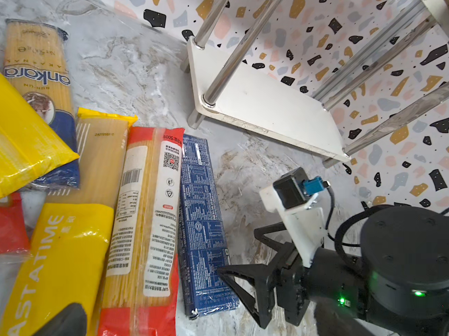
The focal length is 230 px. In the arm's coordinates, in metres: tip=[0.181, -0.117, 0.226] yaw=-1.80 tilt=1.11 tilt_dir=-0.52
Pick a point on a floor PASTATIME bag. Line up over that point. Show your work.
Floor PASTATIME bag: at (62, 253)
Where the gripper would land: (106, 332)
Gap right in the picture ≈ -0.056 m
Gap up in the picture ≈ 0.065 m
Picture right, in the arm's axes = (cos(yaw), sin(yaw)) = (cos(-1.80), sin(-1.80)) = (-0.227, -0.974)
Picture up, in the arm's axes = (-sin(yaw), cos(yaw)) = (0.974, -0.227)
Move = gap right × picture right + gap up × picture up = -0.056 × (-0.227, -0.974) + 0.065 × (0.974, -0.227) = (0.076, 0.040) m
Goal = tip + move = (0.181, -0.117) + (0.076, 0.040) = (0.257, -0.077) m
Distance to move = √(0.076² + 0.040²) = 0.086 m
Already lined up (within 0.02 m)? 0.086 ≥ 0.02, so no
